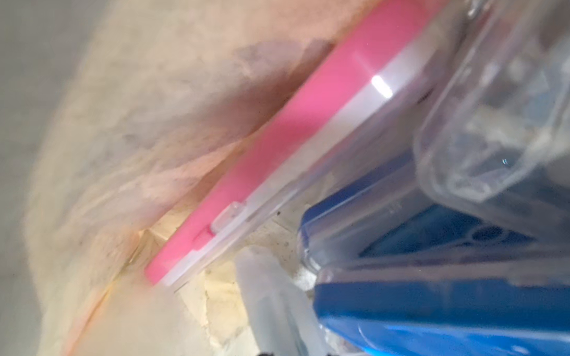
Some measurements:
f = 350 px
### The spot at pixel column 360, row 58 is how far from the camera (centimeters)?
6.3 cm.

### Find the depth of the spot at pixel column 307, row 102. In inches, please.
2.8 in.

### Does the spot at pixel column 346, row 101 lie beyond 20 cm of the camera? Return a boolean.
False

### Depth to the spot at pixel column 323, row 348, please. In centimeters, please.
9.8 cm.

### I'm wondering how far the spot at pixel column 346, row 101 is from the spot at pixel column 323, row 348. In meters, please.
0.066 m.

